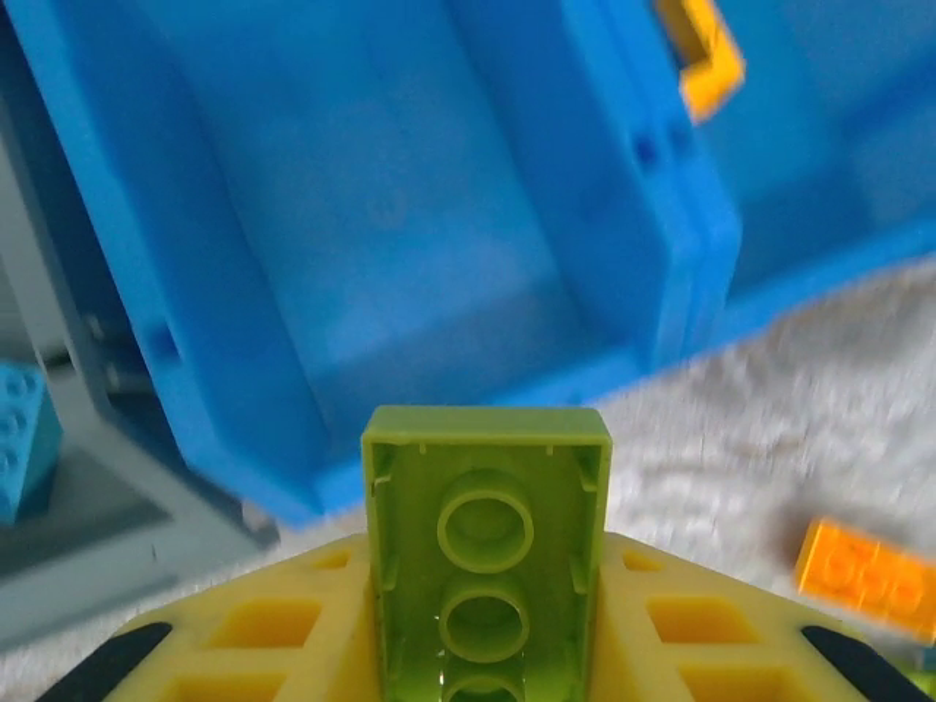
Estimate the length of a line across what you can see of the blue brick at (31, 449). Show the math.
Real size ~ 6.4 cm
Endpoints: (31, 364), (31, 515)
Size in pixels = 515 - 364 = 151 px
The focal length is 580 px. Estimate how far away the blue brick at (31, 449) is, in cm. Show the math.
Distance = focal length * real size / size in pixels = 580 * 6.4 / 151 = 24.6 cm
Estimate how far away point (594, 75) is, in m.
0.158
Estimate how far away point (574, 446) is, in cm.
7.7
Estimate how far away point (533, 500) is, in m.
0.078
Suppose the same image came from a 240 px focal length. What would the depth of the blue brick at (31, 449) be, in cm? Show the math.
Distance = focal length * real size / size in pixels = 240 * 6.4 / 151 = 10.2 cm
